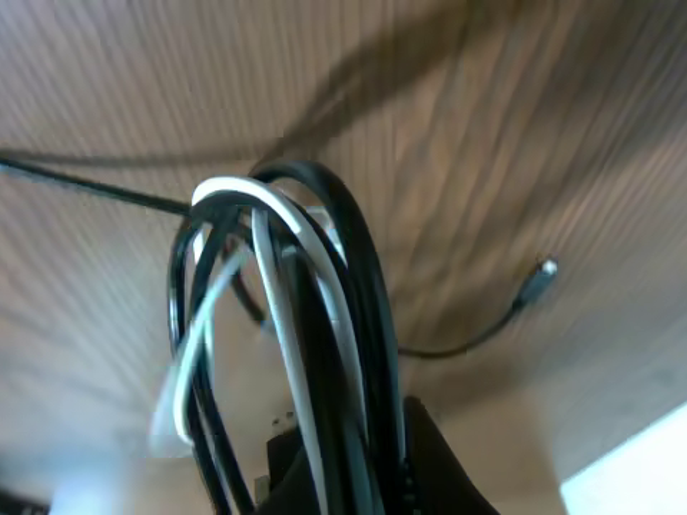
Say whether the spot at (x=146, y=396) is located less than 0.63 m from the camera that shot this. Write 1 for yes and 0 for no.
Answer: 1
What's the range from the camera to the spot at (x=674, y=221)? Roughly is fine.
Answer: 0.22 m
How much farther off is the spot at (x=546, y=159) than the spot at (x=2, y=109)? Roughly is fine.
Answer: 0.03 m
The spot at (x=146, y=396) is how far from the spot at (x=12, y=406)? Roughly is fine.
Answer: 0.09 m
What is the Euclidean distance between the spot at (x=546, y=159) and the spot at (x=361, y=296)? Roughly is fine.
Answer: 0.15 m
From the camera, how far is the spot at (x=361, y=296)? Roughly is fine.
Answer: 0.07 m
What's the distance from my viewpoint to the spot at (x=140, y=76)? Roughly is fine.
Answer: 0.15 m
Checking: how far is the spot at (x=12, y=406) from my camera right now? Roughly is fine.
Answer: 0.33 m
